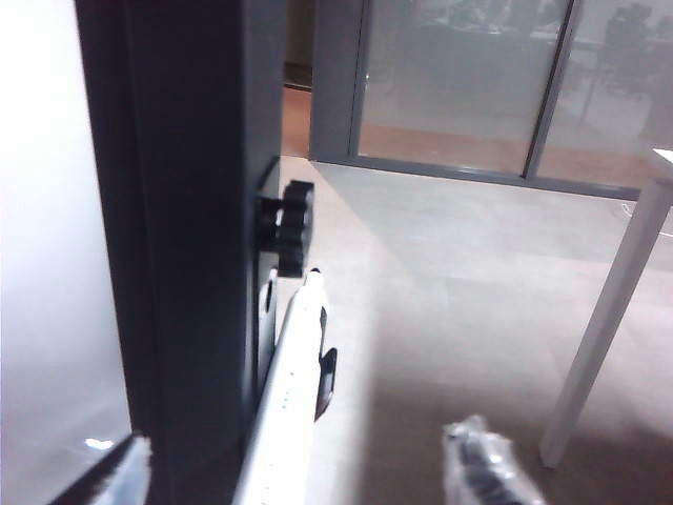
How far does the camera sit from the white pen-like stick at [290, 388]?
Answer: Around 13.3 cm.
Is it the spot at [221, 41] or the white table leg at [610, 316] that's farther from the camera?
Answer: The white table leg at [610, 316].
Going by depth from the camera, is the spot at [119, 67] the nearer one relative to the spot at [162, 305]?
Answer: Yes.
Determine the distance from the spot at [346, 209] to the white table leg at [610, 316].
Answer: Around 150.2 cm.
